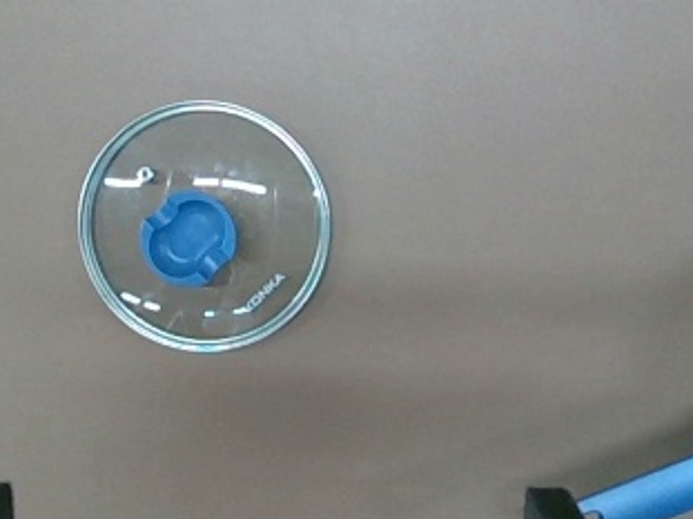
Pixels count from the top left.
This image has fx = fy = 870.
(1) width check, the blue knob vs 0.1 metres: is it wider
Solution: no
